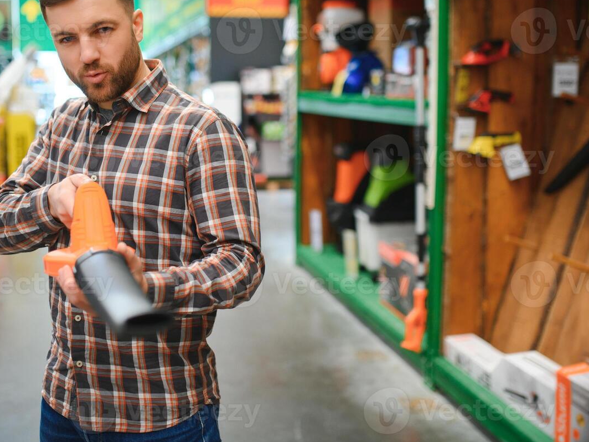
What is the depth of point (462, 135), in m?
2.896
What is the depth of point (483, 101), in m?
2.863
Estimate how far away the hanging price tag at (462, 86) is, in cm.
287.3
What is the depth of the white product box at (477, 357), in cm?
287.7
